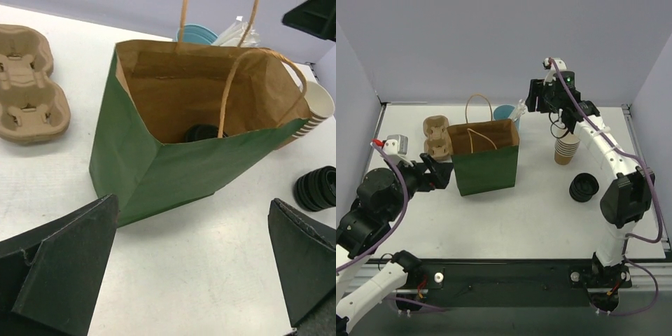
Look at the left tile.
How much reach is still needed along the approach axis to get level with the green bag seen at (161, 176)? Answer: About 0.10 metres, forward only.
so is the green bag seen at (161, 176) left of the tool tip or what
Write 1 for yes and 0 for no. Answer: 1
